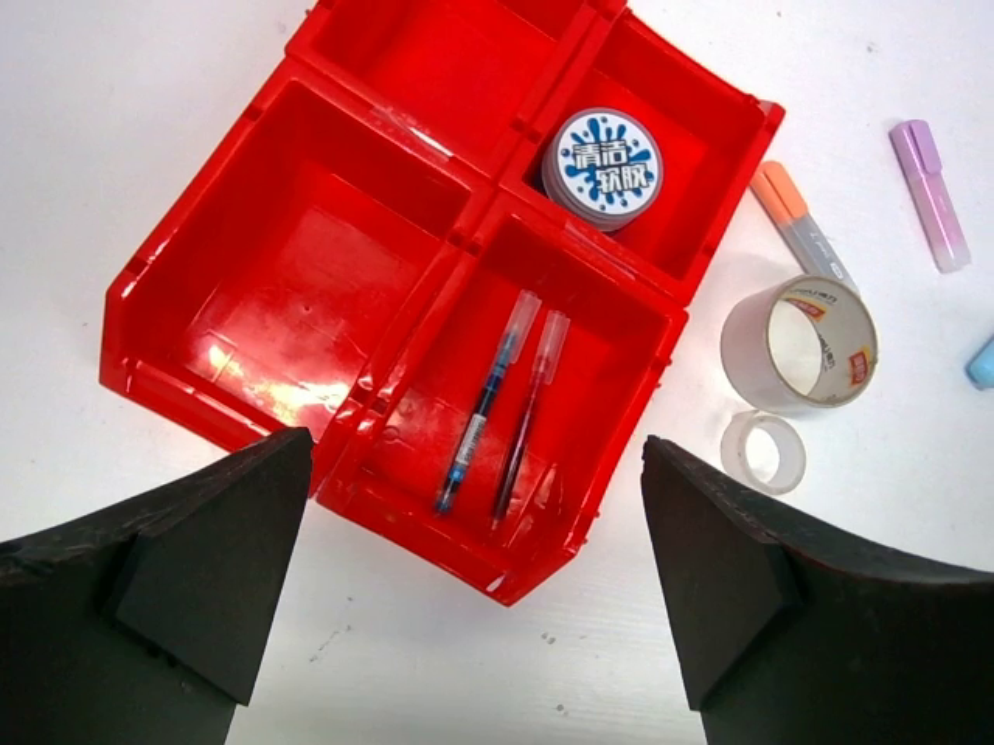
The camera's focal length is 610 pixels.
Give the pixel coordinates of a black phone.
Not in the image
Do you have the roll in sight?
Yes
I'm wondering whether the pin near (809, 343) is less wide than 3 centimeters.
Not in this picture
